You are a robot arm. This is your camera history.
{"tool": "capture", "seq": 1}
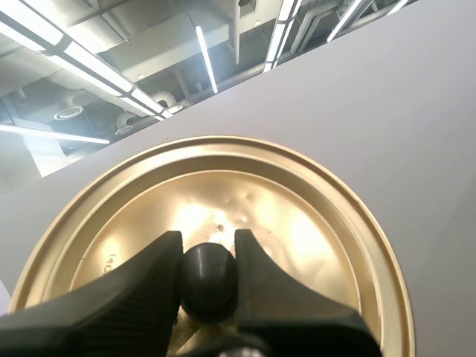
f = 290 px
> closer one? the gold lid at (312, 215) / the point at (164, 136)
The gold lid at (312, 215).
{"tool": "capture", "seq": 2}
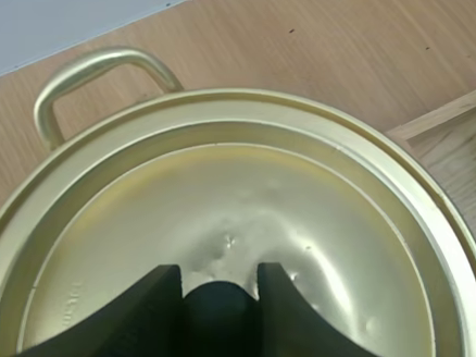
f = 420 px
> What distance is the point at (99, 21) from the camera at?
0.9 feet.
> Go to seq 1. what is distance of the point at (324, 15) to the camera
14.4 feet.
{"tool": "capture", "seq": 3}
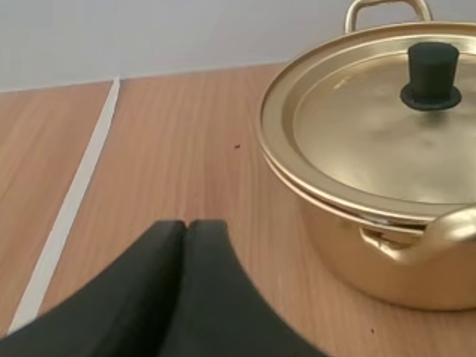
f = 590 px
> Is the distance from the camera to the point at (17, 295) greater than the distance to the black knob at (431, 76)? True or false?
True.
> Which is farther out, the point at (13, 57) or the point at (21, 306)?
The point at (13, 57).
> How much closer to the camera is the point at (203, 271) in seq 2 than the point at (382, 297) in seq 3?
0.4 feet.
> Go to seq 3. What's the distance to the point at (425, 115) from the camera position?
0.9 feet.
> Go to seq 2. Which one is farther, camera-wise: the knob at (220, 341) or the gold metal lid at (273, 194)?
The gold metal lid.
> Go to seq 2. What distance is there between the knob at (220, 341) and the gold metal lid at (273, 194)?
0.2 feet.
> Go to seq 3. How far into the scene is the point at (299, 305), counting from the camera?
0.9 feet.
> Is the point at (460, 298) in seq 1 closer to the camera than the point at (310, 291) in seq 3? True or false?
False.
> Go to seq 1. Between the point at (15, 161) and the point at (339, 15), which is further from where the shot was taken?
The point at (339, 15).
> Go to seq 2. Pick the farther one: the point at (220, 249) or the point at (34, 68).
The point at (34, 68).
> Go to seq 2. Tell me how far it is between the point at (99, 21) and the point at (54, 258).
0.6 feet.
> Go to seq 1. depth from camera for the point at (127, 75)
12.4 feet.
